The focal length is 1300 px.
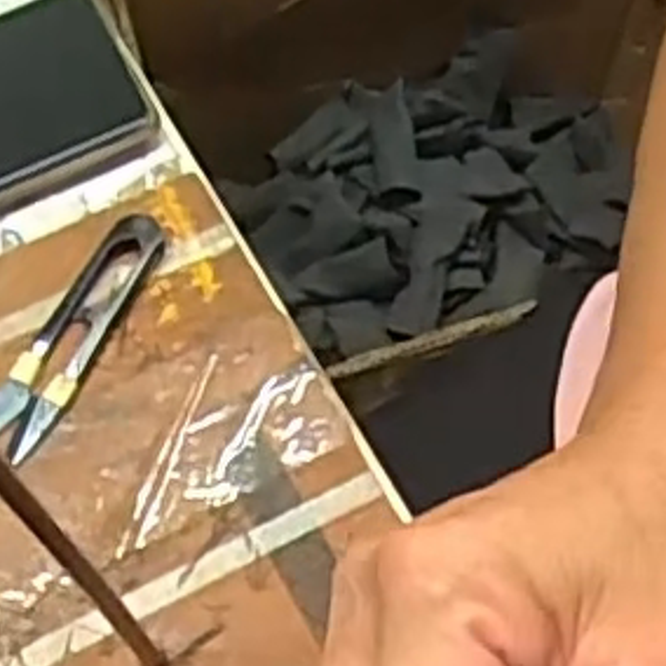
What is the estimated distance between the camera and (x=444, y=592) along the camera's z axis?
21.5 centimetres

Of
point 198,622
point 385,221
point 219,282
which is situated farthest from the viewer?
point 385,221

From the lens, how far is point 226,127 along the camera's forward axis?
1.09m

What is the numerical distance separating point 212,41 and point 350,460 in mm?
633

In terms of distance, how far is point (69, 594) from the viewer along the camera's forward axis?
0.40m

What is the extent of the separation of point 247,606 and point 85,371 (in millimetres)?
96

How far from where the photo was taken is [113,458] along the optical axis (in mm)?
426

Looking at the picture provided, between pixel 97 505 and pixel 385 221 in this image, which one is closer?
pixel 97 505

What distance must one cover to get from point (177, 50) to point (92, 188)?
0.54 m

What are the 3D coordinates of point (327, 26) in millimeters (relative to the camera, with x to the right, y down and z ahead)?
(-4, -237, 1018)

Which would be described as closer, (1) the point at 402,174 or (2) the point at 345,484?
(2) the point at 345,484

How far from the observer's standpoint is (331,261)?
987 millimetres

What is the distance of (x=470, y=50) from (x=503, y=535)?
0.91 m

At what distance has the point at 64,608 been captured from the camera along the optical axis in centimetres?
40.1

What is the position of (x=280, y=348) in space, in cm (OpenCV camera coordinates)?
(-1.8, 0.5, 44.6)

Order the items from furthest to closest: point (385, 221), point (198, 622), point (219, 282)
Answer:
point (385, 221) > point (219, 282) > point (198, 622)

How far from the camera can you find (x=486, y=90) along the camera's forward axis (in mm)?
1135

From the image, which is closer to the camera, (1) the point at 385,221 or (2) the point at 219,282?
(2) the point at 219,282

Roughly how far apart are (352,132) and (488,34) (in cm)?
14.4

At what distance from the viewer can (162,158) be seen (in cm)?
48.2

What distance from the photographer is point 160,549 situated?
0.41 m

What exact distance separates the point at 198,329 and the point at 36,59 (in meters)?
0.13

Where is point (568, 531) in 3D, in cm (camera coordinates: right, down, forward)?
(4.0, 3.4, 22.3)
